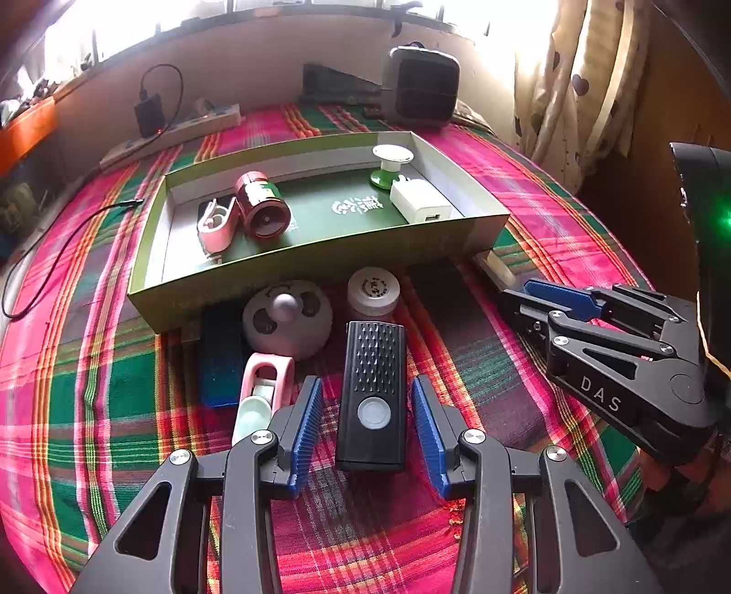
Could you estimate how far the white usb charger seen at x=421, y=201 is from the camera? Use cm. Reply in plain English.

The white usb charger seen at x=421, y=201 is at a depth of 18.9 cm.

Looking at this photo, what's the depth of the pink tape dispenser seen at x=265, y=392? Use cm. Reply in plain English.

The pink tape dispenser seen at x=265, y=392 has a depth from the camera of 10.7 cm.

Tell me: the green-and-white stand seen at x=390, y=167 or the open green box seen at x=319, y=270, which is nearer the camera? Reply in plain English.

Of the green-and-white stand seen at x=390, y=167 and the open green box seen at x=319, y=270, the camera is closer to the open green box.

Is the white jar seen at x=373, y=292 farther from the camera than the green label seen at x=267, y=192?

Nope

Which is the more faraway one, the blue block seen at x=221, y=357 or the white power strip seen at x=183, y=129? Reply in plain English.

Between the white power strip seen at x=183, y=129 and the blue block seen at x=221, y=357, the one that lies farther from the camera is the white power strip.

In this picture, how far from the camera is the spot at pixel x=511, y=398? Use cm. Reply in plain English.

The depth of the spot at pixel x=511, y=398 is 13.2 cm.

